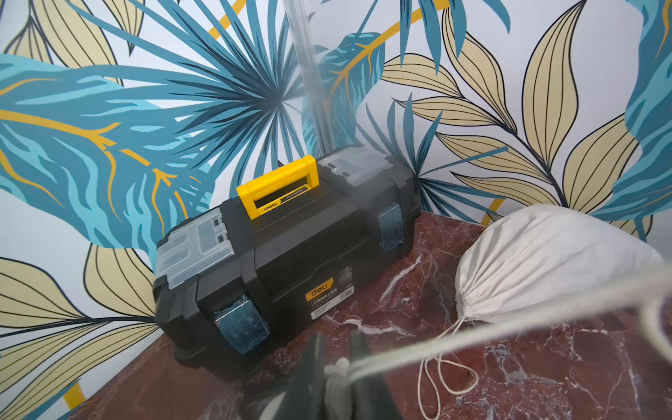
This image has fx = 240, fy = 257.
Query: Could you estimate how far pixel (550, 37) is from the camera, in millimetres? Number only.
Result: 340
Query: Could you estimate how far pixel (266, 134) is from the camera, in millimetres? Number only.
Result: 572
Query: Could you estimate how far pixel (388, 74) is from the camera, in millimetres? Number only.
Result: 509
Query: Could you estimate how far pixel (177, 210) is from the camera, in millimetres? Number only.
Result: 453
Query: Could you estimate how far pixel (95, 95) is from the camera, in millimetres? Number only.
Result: 340
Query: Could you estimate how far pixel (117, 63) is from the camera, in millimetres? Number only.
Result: 352
